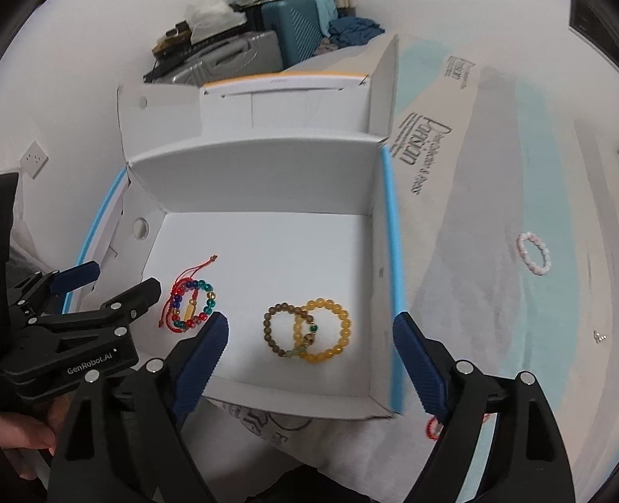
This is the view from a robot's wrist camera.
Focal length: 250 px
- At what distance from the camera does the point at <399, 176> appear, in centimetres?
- 34.6 cm.
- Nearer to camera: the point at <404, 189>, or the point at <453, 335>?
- The point at <453, 335>.
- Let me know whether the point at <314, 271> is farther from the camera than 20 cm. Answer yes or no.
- Yes.
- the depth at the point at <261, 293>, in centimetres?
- 27.5 cm.
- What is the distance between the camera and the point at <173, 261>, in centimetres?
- 30.8 cm.
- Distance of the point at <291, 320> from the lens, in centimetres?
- 25.5 cm.
